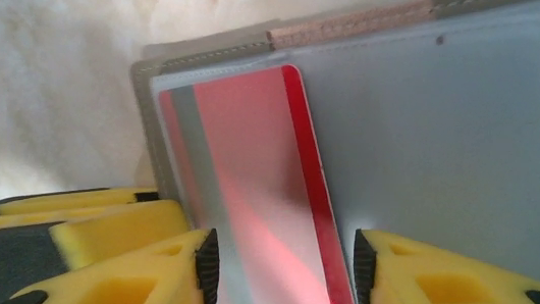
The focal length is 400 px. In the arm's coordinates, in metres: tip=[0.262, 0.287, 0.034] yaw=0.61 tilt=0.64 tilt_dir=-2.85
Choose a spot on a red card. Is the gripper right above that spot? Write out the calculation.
Red card: pixel (254, 175)
Where the gripper would land: (319, 220)
Offset right in the image ≈ -0.020 m
Offset up in the image ≈ 0.008 m
Image right, in the arm's axes = (cos(yaw), sin(yaw)) = (cos(0.61), sin(0.61)) = (0.820, 0.573)
Image up, in the arm's axes = (-sin(yaw), cos(yaw)) = (-0.573, 0.820)
Move = offset right · image right + offset up · image up = -0.020 · (0.820, 0.573) + 0.008 · (-0.573, 0.820) = (-0.021, -0.005) m
Target = tip + move = (0.262, 0.287) + (-0.021, -0.005) = (0.241, 0.282) m
Length of the move = √((-0.021)² + (-0.005)²) = 0.022 m
Lined up (within 0.02 m)? 0.022 ≥ 0.02, so no
